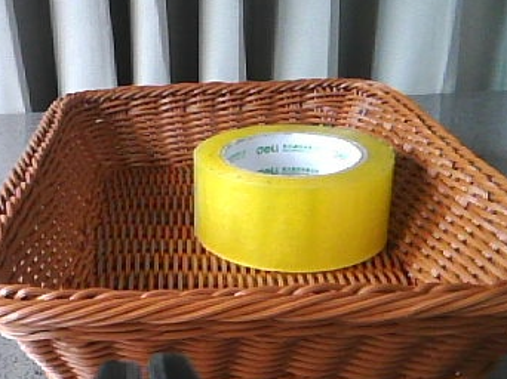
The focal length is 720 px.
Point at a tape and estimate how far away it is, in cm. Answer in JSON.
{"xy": [292, 197], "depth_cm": 36.2}
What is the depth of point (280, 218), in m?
0.37
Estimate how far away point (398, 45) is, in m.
0.76
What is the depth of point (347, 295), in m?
0.25
